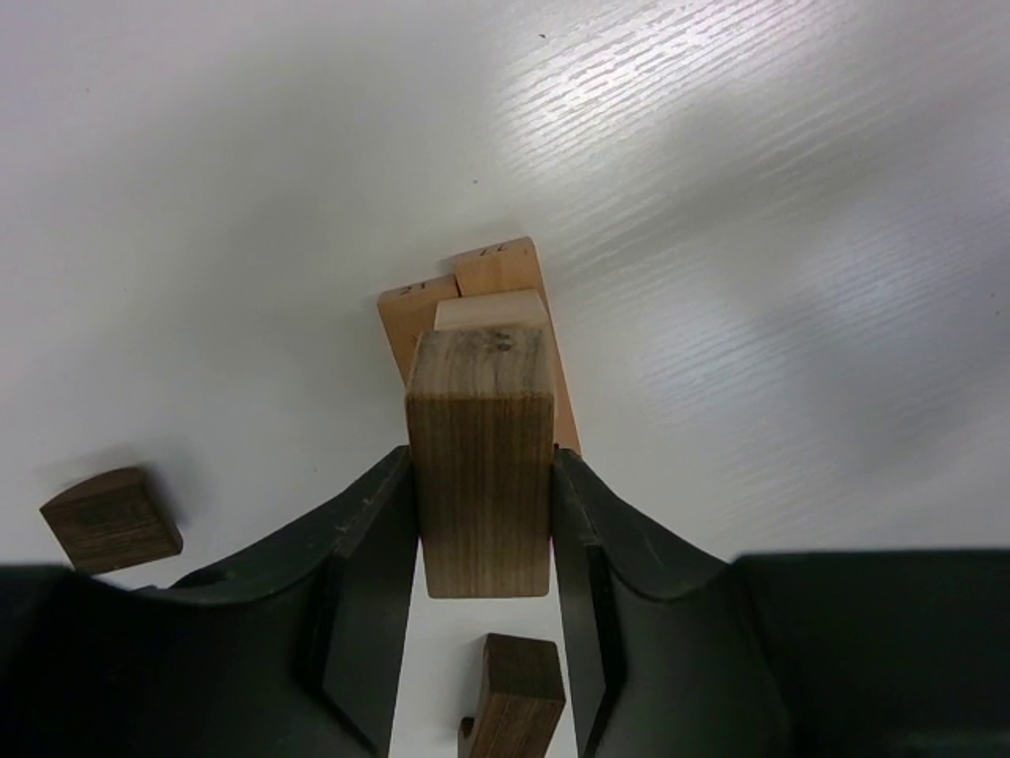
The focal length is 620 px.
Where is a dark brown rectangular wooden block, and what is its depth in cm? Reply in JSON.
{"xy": [482, 386], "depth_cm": 12.1}
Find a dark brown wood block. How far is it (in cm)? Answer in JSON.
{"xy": [111, 525], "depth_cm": 20.2}
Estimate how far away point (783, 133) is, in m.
0.183
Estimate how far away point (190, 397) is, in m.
0.204
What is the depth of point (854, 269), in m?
0.201
